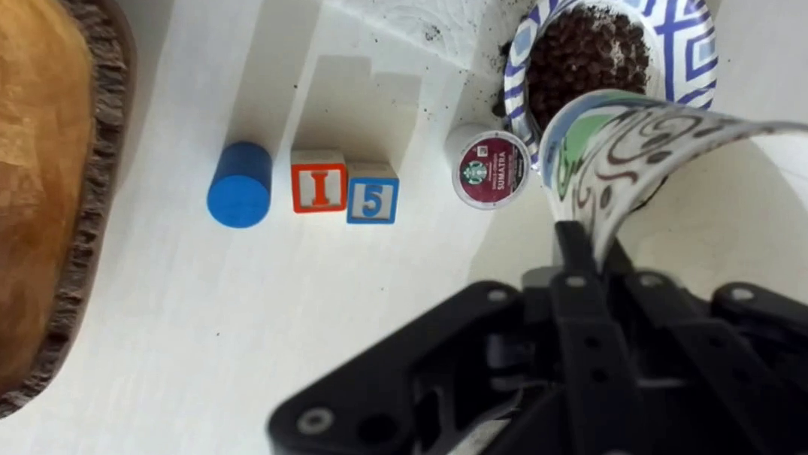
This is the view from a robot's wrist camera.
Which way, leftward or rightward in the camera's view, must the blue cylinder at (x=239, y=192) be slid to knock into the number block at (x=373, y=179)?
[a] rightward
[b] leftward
a
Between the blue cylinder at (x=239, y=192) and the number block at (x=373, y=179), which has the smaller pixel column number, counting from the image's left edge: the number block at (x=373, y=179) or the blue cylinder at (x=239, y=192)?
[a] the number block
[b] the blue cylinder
b
